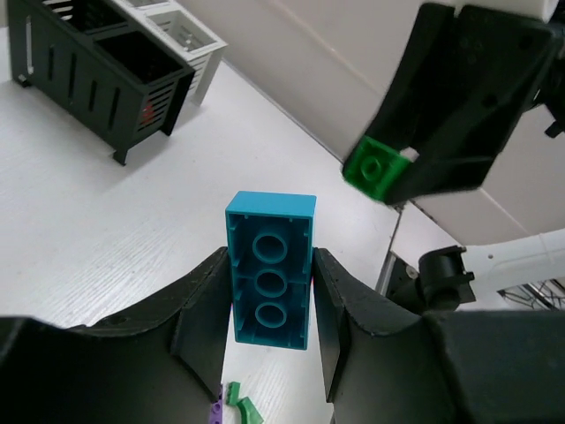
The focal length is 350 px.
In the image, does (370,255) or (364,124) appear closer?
(370,255)

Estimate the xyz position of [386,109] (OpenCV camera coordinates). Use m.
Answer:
(0.068, -0.072, 0.231)

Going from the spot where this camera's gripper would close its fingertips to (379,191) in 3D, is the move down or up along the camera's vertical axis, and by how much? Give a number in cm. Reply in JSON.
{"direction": "up", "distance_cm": 3.2}

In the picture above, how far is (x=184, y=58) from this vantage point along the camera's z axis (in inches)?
18.26

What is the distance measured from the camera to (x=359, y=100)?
29.11 inches

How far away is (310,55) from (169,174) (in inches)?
16.57

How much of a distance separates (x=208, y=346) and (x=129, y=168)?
17.34 inches

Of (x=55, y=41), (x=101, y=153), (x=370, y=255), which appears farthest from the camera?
(x=370, y=255)

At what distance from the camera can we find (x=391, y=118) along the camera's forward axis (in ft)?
0.764

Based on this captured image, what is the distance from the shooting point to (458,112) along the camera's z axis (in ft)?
0.663

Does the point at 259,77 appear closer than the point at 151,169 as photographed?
No

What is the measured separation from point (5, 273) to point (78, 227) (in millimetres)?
83

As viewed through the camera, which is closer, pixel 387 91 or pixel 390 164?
pixel 390 164

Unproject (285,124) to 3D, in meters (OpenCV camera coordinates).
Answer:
(0.001, -0.199, 0.740)

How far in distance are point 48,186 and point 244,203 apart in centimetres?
39.3

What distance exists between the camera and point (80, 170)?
443 mm

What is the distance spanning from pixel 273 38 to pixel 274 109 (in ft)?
0.506

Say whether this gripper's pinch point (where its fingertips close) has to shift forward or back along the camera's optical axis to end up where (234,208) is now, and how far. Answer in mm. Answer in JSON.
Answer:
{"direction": "back", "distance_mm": 26}

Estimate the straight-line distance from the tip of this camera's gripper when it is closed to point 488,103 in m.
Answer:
0.155

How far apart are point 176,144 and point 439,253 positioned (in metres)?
0.444

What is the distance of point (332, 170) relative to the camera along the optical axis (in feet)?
2.410

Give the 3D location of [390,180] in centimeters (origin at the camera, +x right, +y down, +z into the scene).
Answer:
(6.4, -2.2, 21.0)

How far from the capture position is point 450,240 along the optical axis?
812 mm

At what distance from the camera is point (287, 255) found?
0.134m

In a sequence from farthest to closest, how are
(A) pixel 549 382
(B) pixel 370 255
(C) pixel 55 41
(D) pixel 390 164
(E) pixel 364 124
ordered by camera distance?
1. (E) pixel 364 124
2. (B) pixel 370 255
3. (C) pixel 55 41
4. (D) pixel 390 164
5. (A) pixel 549 382

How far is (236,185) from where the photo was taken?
0.569 meters

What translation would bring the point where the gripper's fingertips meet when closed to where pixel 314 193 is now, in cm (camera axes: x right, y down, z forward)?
(6.2, -6.0, 51.2)
